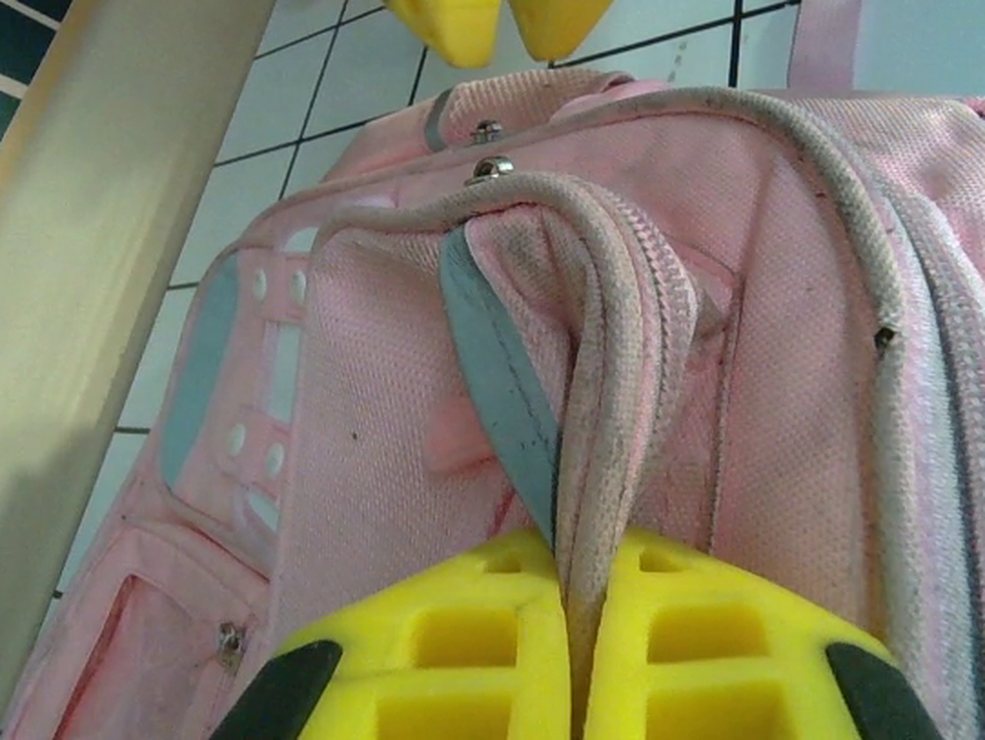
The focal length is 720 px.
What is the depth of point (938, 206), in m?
0.11
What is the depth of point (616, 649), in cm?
6.3
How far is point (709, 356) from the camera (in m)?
0.11
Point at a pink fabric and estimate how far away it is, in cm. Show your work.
Position in the image: (822, 64)
Opposite edges: (801, 6), (860, 16)
Apparent span = √((860 - 801)² + (16 - 6)²) = 60 px
True span ≈ 2.5 cm
Depth = focal length × true span / apparent span = 720 × 2.5 / 60 = 30.0 cm
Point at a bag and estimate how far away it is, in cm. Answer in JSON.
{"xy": [802, 334], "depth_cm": 10.3}
